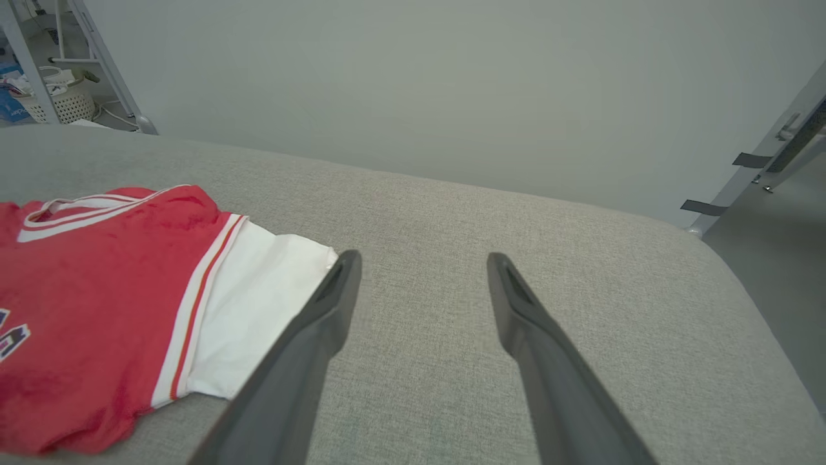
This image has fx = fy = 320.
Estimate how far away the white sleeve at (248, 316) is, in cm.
23.7
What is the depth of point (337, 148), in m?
0.628
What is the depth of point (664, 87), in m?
0.409
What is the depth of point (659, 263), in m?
0.308
